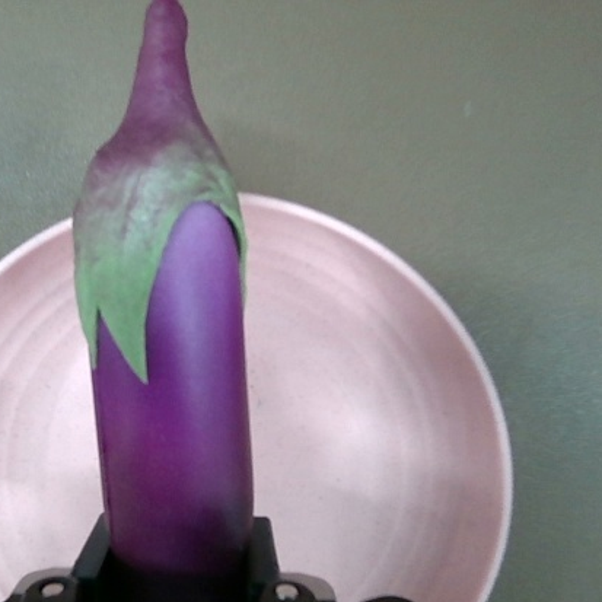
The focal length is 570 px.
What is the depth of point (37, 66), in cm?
18.5
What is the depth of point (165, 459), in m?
0.116
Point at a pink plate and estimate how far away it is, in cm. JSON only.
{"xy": [384, 465], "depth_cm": 19.8}
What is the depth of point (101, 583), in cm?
13.2
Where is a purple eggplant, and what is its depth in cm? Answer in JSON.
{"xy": [161, 244], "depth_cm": 10.5}
